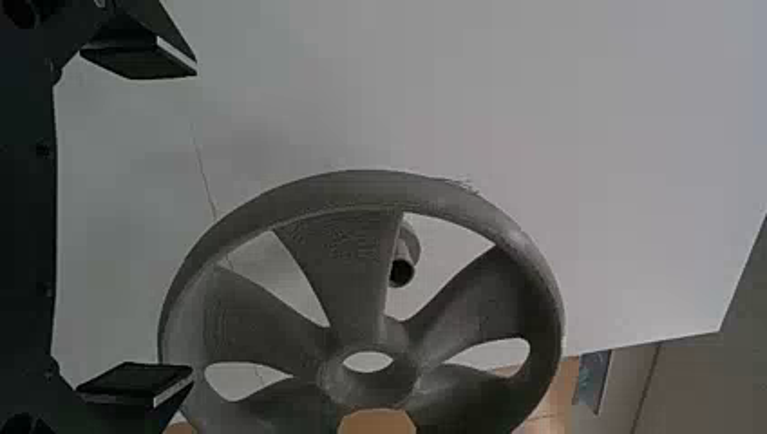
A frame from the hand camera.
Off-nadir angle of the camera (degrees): 26 degrees
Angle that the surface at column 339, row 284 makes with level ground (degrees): 12 degrees
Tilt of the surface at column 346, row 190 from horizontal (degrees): 60 degrees
